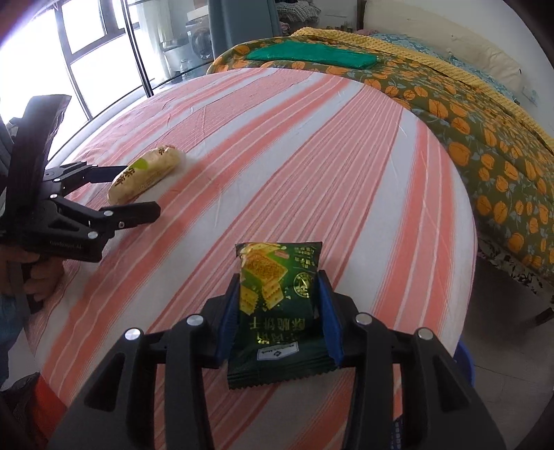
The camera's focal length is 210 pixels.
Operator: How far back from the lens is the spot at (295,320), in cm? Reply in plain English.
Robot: Somewhere near 9.6 centimetres.
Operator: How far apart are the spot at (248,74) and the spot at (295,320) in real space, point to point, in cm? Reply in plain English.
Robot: They're about 48.5 centimetres apart.
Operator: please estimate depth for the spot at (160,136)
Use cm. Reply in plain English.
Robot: Depth: 24.7 centimetres.
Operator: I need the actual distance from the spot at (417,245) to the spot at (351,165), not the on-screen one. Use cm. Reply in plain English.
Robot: My estimate is 9.4 centimetres.
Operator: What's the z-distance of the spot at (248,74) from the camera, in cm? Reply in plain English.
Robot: Its depth is about 37.9 centimetres.
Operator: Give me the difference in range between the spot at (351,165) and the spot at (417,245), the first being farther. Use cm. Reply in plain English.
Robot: About 5.1 centimetres.
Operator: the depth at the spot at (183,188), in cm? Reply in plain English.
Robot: Roughly 17.9 centimetres.
